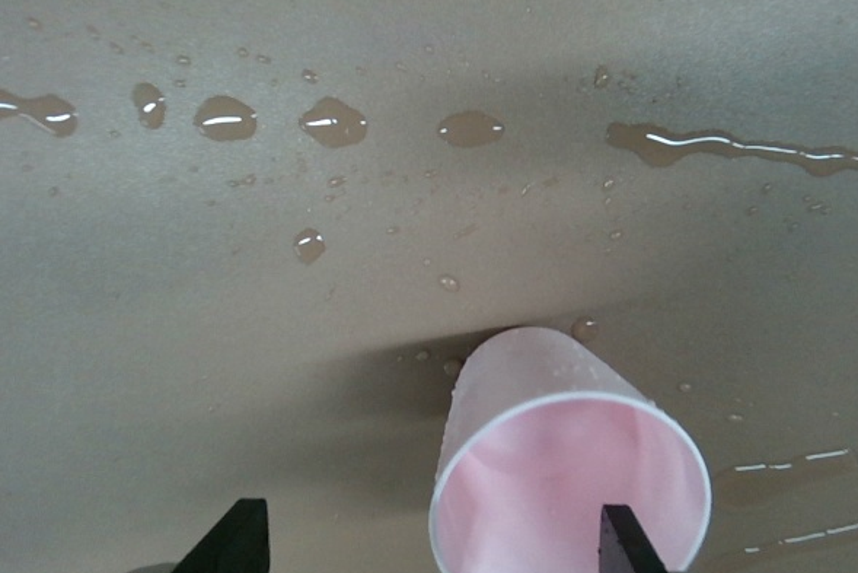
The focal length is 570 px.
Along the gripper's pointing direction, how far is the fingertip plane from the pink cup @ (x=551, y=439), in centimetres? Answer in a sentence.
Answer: The pink cup @ (x=551, y=439) lies ahead of the gripper tips, along the gripper axis, by 6.5 centimetres.
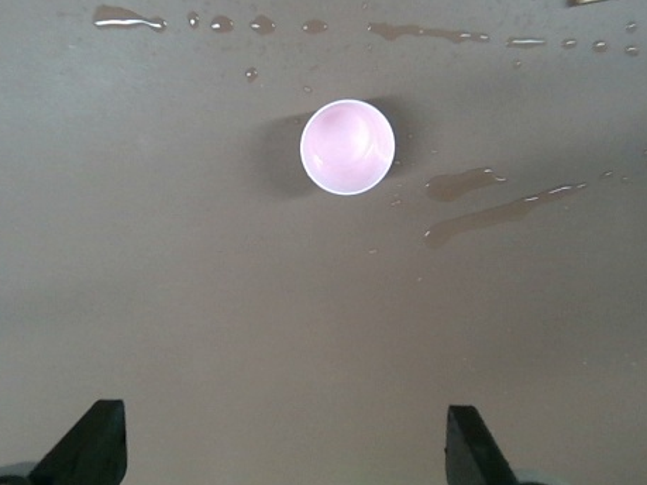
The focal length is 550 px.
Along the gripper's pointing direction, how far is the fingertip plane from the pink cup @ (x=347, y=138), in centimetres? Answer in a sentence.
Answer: The pink cup @ (x=347, y=138) lies ahead of the gripper tips, along the gripper axis, by 34.2 centimetres.
